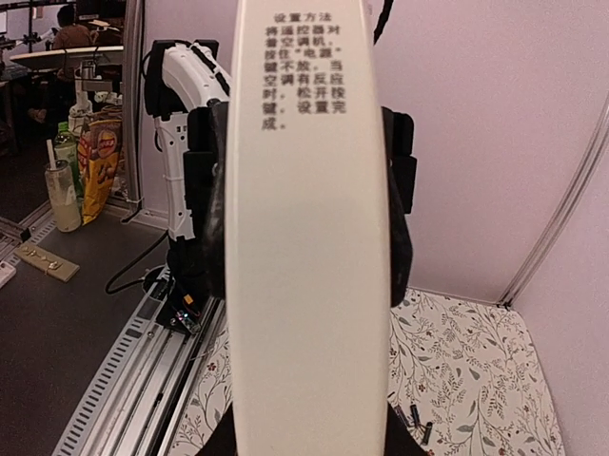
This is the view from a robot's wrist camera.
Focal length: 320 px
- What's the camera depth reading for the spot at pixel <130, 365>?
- 17.0 inches
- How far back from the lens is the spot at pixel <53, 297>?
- 19.1 inches
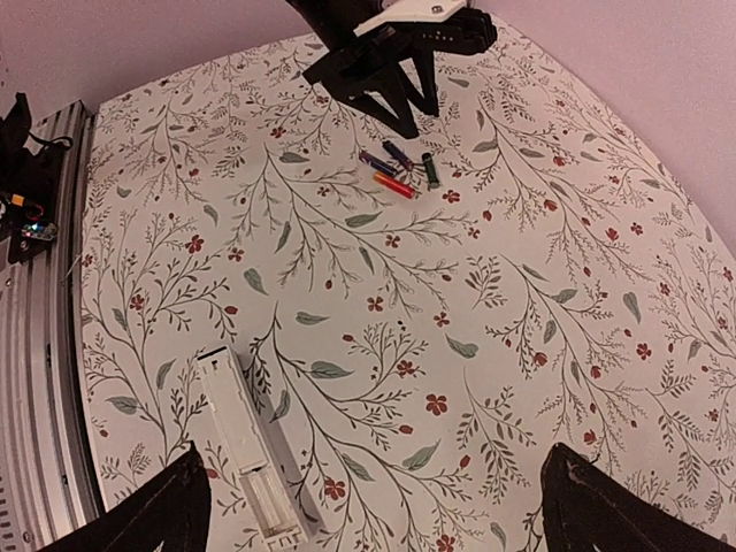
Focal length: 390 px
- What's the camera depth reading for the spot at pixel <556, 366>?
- 11.3 inches
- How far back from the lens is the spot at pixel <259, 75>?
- 19.0 inches
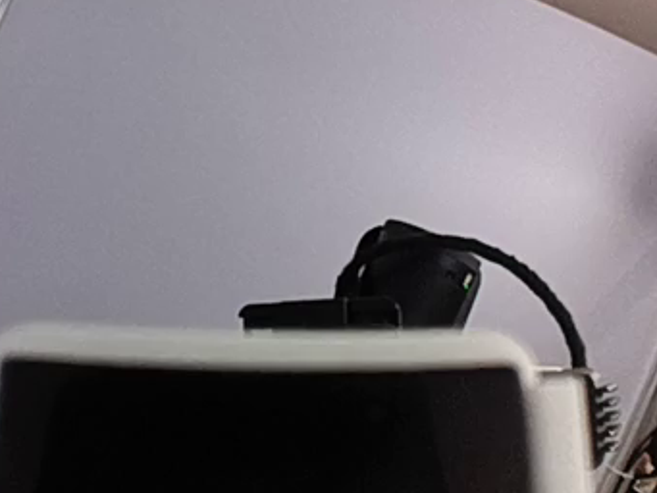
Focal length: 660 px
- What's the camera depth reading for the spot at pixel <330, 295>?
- 31.7 inches
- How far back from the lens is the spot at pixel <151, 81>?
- 31.7 inches
